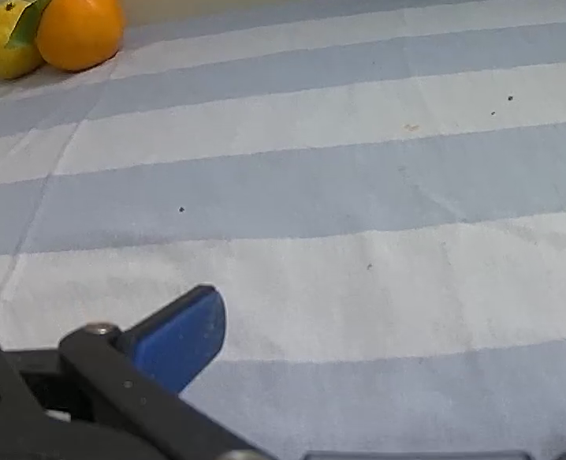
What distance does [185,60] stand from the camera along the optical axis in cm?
41.3

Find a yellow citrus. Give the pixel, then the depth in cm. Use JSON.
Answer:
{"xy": [3, 38], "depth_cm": 43.8}

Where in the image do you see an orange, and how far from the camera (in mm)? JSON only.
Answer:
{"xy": [79, 23], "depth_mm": 421}

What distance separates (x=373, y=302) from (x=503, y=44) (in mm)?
209

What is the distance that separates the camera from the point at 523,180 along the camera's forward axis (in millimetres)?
235

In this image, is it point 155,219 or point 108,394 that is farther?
point 155,219

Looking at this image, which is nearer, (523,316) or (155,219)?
(523,316)

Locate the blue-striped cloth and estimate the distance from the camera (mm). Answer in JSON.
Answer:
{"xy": [363, 165], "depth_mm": 269}

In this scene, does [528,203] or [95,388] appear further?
[528,203]

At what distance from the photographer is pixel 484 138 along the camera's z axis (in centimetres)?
26.2

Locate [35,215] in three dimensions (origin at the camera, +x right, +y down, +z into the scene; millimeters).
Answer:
(-137, -4, 303)

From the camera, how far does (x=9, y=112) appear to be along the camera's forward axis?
1.371 ft

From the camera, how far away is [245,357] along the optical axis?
0.679 ft

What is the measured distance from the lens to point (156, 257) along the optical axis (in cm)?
25.7

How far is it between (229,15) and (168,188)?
244 millimetres

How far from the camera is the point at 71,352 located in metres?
0.095

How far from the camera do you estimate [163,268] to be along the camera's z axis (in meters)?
0.251

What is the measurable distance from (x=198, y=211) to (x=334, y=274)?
8.0 centimetres

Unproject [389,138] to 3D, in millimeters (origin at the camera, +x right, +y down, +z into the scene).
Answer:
(51, -44, 281)

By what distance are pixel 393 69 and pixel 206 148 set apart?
119 millimetres
